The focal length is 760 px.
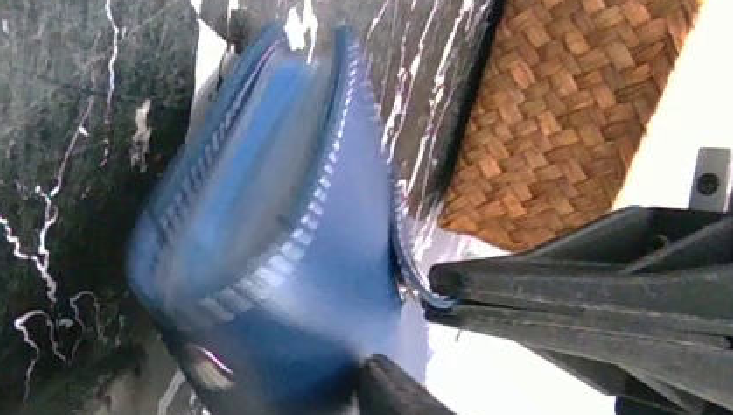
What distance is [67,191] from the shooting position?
11.3 cm

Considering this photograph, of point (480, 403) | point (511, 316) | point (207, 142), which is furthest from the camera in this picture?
point (480, 403)

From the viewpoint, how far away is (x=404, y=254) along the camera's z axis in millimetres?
156

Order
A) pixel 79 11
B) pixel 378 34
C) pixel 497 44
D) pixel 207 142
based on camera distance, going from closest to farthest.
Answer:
1. pixel 79 11
2. pixel 207 142
3. pixel 378 34
4. pixel 497 44

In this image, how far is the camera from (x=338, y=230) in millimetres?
128

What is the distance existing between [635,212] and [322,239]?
116 millimetres

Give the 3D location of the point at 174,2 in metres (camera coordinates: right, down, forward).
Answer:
(-0.032, -0.034, 0.124)

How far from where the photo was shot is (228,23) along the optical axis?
14.4 centimetres

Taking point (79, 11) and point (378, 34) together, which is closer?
point (79, 11)

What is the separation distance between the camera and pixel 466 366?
758mm

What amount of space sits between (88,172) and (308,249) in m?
0.037

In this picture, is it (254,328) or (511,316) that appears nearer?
(254,328)

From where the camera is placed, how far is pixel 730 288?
159 mm

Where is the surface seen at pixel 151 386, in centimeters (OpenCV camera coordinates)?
(-4.9, 4.0, 16.4)

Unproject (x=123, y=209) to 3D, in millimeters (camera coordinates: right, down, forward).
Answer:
(-43, 0, 130)

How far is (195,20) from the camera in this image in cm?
13.1

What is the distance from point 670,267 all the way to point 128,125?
12.5 centimetres

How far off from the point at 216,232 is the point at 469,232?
0.298m

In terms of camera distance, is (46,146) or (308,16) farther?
(308,16)

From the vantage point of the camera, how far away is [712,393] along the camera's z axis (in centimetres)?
16.0

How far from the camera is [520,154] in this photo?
37.8 centimetres

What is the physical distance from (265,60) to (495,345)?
63.6cm
